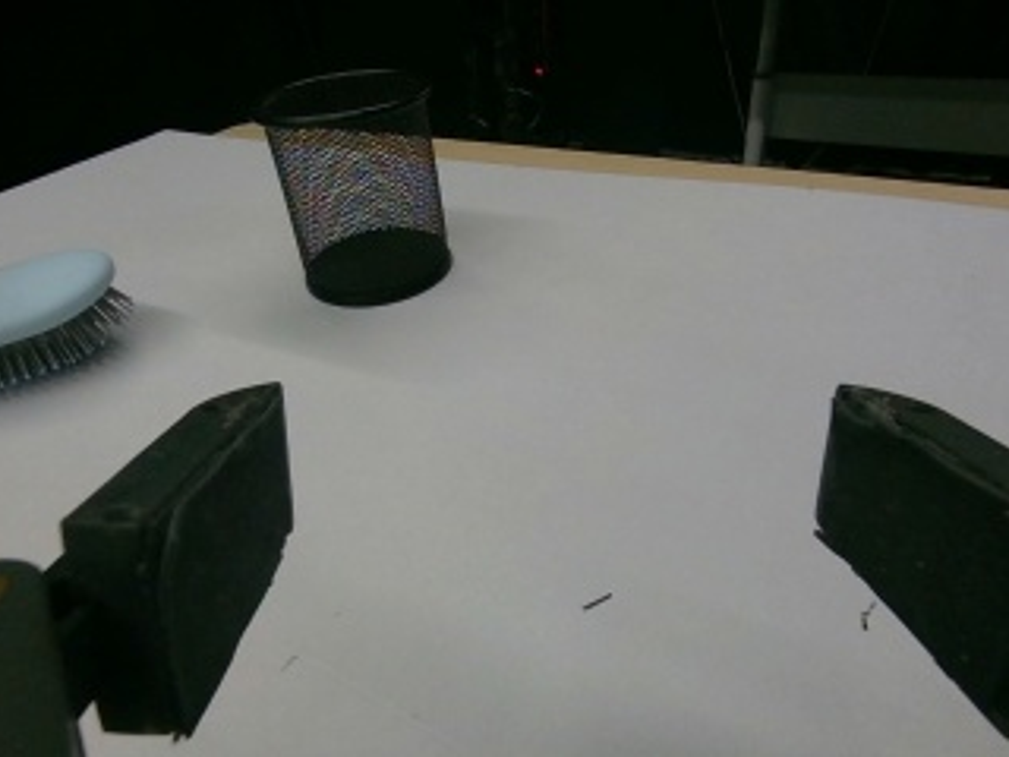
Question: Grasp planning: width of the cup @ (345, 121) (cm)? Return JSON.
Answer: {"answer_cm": 7.4}

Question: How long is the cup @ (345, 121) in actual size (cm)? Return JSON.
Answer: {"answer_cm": 12.5}

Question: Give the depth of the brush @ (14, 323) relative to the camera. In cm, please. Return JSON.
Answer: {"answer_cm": 30.4}

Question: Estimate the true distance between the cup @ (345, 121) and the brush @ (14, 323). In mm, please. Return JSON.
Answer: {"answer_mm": 173}

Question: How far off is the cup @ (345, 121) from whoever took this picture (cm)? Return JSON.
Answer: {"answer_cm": 30.1}

